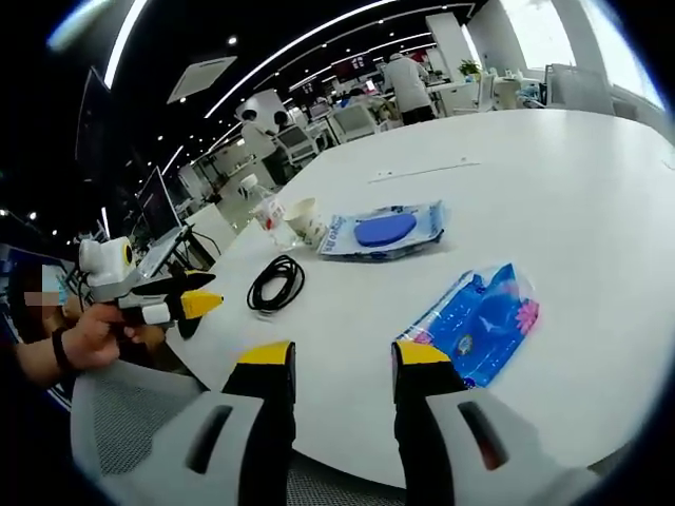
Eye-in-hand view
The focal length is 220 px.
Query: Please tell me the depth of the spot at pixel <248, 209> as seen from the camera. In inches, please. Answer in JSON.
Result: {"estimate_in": 161.7}
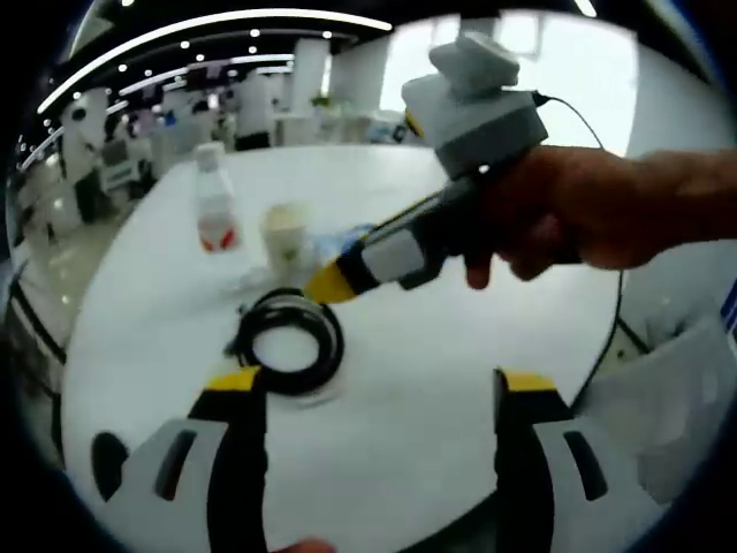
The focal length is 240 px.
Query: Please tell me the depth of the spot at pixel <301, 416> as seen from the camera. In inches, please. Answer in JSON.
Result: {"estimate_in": 6.8}
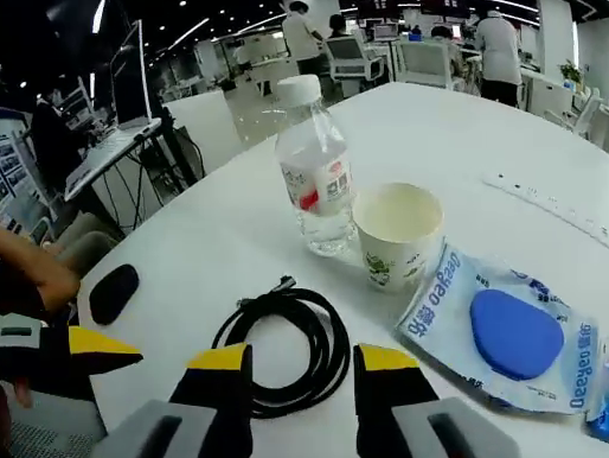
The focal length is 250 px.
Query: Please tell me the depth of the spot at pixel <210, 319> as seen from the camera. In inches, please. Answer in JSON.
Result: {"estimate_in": 9.0}
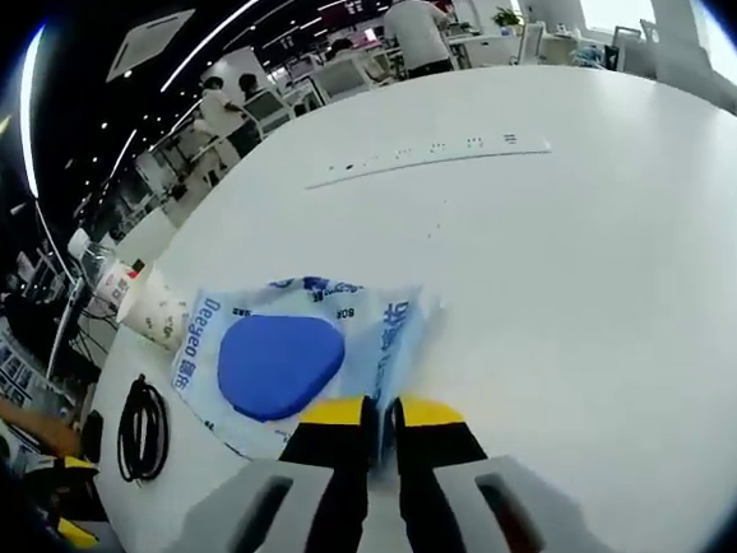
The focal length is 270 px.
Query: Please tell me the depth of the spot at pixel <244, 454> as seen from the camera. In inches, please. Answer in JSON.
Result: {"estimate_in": 4.7}
